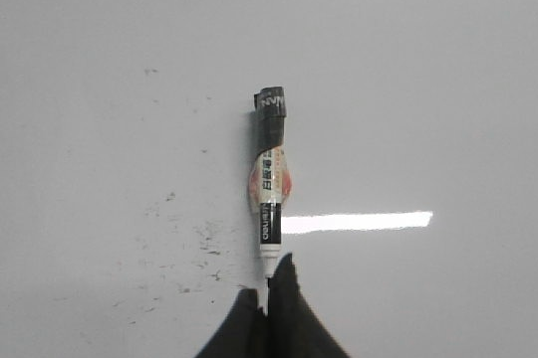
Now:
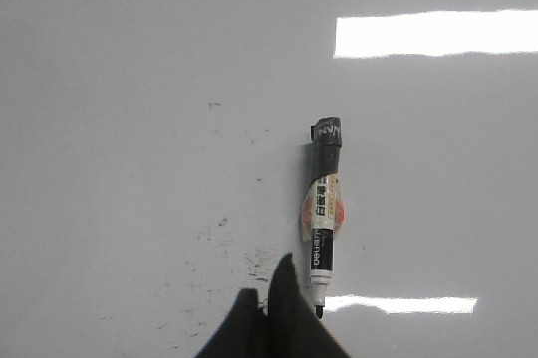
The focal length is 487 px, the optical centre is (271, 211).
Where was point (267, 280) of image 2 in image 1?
[219, 254]
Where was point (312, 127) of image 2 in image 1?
[255, 96]
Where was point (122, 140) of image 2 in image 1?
[55, 115]
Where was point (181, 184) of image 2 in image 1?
[124, 159]
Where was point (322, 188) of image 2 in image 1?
[268, 162]
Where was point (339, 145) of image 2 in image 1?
[283, 116]
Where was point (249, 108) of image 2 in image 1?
[189, 75]
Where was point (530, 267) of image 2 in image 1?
[466, 224]
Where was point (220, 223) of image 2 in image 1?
[167, 198]
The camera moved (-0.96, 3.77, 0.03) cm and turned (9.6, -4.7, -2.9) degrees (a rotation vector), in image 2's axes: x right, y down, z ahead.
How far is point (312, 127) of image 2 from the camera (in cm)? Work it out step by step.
Match in image 1: (255, 96)
Lens distortion: small
With the camera's turn undone = (255, 96) rotated by (-9.6, 4.7, 2.9) degrees = (299, 180)
Parallax in y = 180 − 127 = 53 px
Pixels from centre = 180 − 211 = -31 px
Depth = (focal length × move down − pixels from centre × move ahead) / parallax = (487 × 3.77 − (-31) × 0.03) / 53 = (1835.99 − (-0.93)) / 53 = 1836.92 / 53 = 34.7 cm
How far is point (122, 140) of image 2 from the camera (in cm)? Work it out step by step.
Match in image 1: (55, 115)
Lens distortion: small
With the camera's turn undone = (55, 115) rotated by (-9.6, 4.7, 2.9) degrees = (108, 190)
Parallax in y = 190 − 140 = 50 px
Pixels from centre = 190 − 211 = -21 px
Depth = (focal length × move down − pixels from centre × move ahead) / parallax = (487 × 3.77 − (-21) × 0.03) / 50 = (1835.99 − (-0.63)) / 50 = 1836.62 / 50 = 36.7 cm
